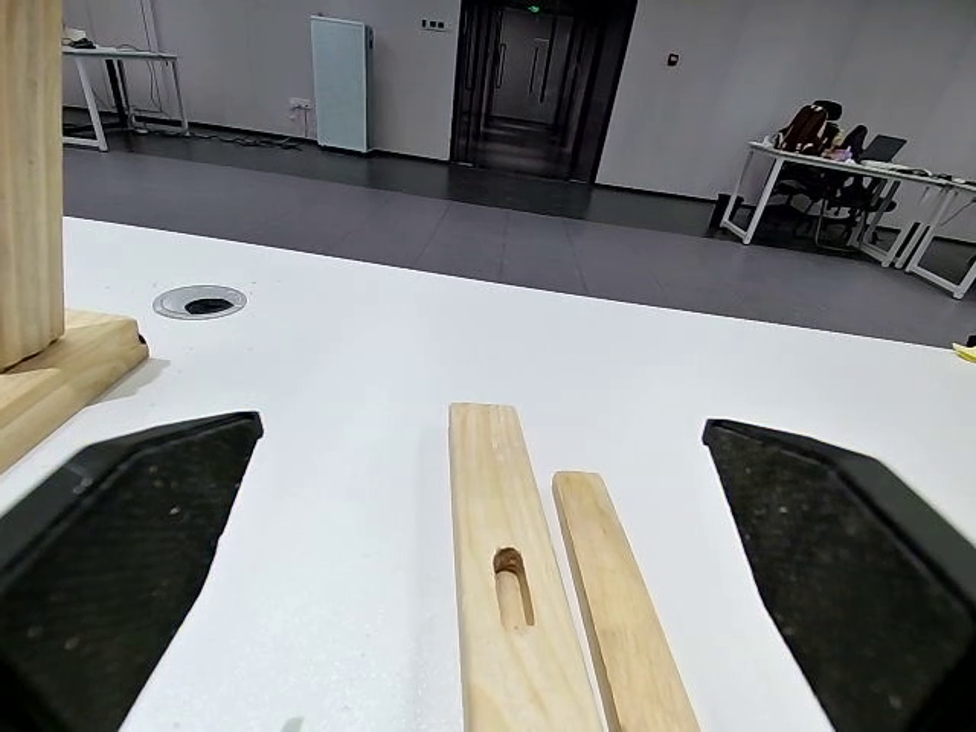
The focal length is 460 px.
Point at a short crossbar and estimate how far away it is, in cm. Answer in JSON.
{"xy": [616, 604], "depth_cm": 16.4}
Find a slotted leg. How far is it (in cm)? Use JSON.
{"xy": [500, 595], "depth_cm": 15.8}
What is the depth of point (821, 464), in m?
0.068
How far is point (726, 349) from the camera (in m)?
0.397
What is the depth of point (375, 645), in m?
0.153
